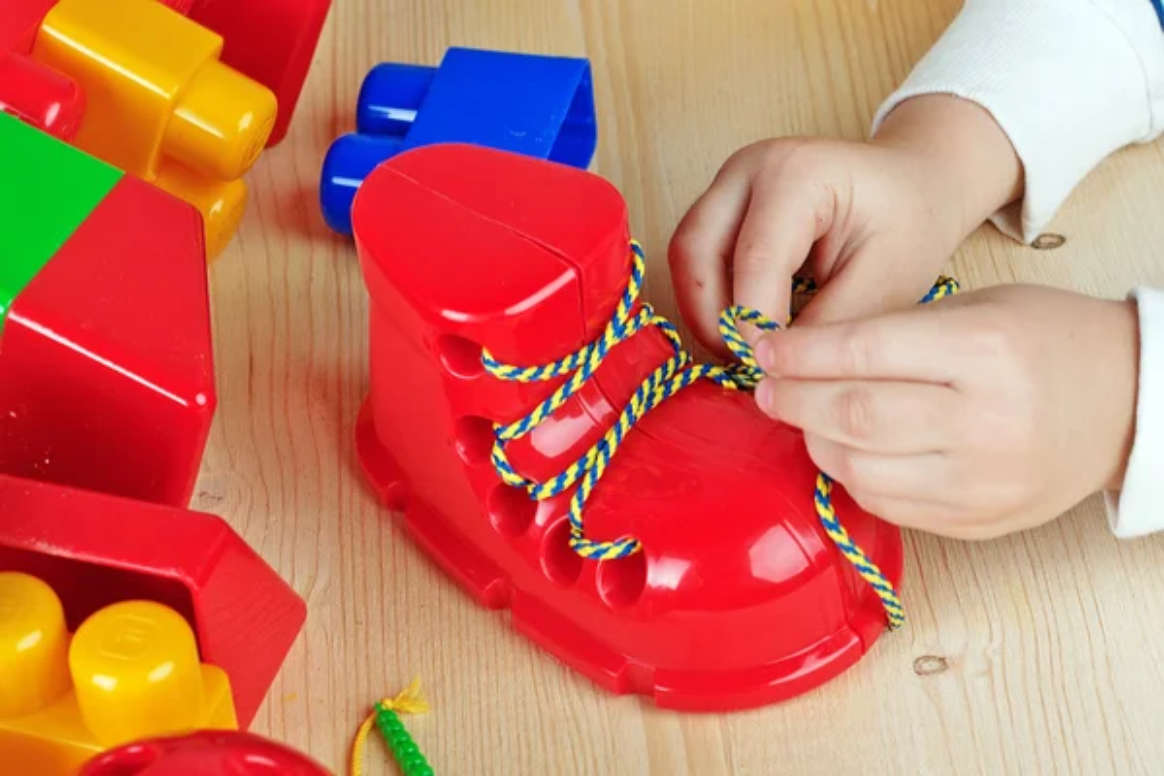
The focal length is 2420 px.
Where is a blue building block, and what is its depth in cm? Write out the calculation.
Location: (462, 115)
Opposite edges: (328, 150), (592, 86)
Span in pixels = sqrt((592 - 328)^2 + (150 - 86)^2) = 272 px
True span ≈ 7.6 cm
Depth = focal length * true span / span in pixels = 2420 * 7.6 / 272 = 67.6 cm
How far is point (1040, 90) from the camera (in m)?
0.678
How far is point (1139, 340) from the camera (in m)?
0.594
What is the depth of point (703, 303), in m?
0.620
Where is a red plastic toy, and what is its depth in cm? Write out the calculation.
Location: (664, 480)
Opposite edges: (365, 185), (800, 689)
Span in pixels = sqrt((800 - 365)^2 + (689 - 185)^2) = 666 px
True span ≈ 15.8 cm
Depth = focal length * true span / span in pixels = 2420 * 15.8 / 666 = 57.4 cm
